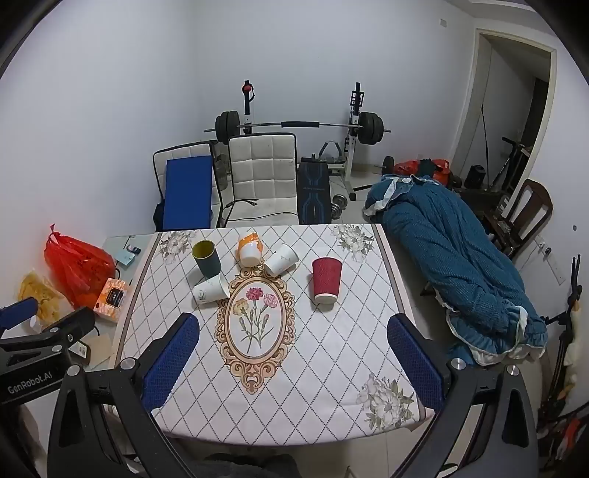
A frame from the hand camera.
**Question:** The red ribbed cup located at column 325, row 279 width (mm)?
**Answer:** Approx. 79 millimeters.

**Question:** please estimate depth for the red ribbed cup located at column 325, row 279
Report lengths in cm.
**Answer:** Approx. 59.2 centimeters.

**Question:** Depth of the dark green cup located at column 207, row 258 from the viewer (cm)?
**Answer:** Approx. 59.7 centimeters.

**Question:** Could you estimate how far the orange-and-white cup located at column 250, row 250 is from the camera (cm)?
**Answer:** Approx. 66.4 centimeters.

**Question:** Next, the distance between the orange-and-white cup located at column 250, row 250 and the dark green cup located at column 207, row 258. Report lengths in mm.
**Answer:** Approx. 131 millimeters.

